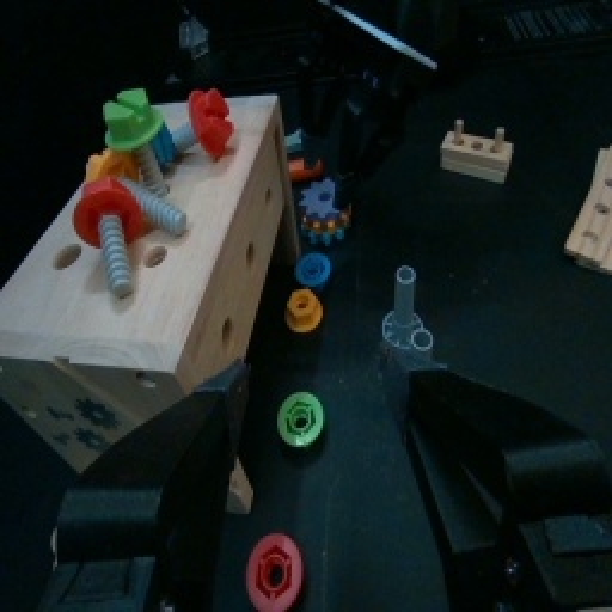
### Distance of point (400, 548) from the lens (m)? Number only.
0.21

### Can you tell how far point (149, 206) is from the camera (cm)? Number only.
20

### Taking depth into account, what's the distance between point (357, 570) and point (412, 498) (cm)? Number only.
5

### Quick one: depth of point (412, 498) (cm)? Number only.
22

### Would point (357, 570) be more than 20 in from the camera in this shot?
No.

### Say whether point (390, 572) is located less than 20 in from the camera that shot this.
Yes.

